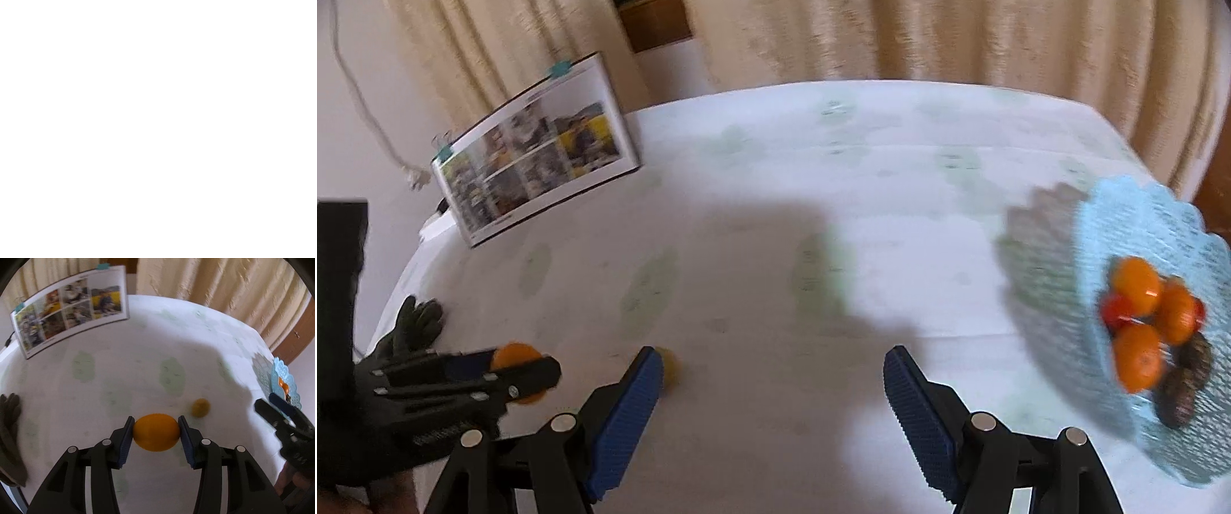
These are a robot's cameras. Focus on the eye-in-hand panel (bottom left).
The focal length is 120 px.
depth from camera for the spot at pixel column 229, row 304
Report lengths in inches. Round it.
approx. 17 inches
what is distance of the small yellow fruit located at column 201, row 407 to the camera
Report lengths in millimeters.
approx. 157 millimeters
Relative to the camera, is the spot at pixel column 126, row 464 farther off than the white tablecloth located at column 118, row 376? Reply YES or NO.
NO
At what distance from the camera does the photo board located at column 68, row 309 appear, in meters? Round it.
approx. 0.16 meters
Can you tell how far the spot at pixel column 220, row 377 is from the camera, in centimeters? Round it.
approx. 21 centimeters
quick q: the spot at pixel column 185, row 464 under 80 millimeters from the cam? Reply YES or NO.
NO
